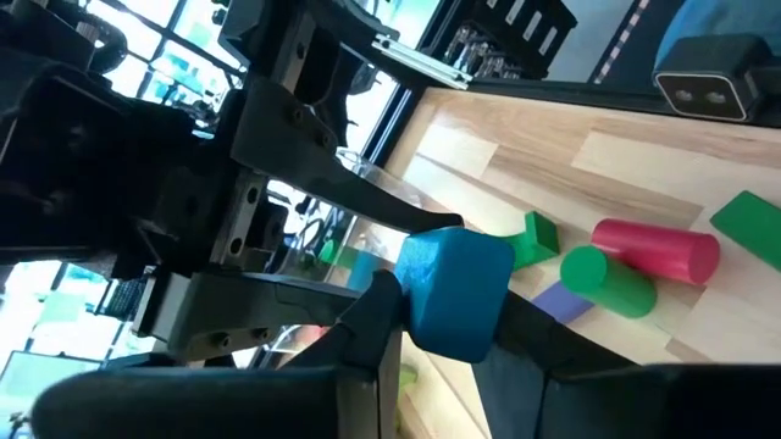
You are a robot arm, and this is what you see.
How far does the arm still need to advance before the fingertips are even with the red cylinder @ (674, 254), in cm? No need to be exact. 10 cm.
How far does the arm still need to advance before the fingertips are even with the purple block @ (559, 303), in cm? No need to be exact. 15 cm.
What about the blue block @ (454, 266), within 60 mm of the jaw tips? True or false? True.
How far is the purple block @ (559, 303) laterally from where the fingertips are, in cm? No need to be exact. Right by 11 cm.
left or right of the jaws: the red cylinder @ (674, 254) Right.
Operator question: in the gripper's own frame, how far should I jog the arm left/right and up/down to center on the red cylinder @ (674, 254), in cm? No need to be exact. Right by 15 cm, down by 4 cm.
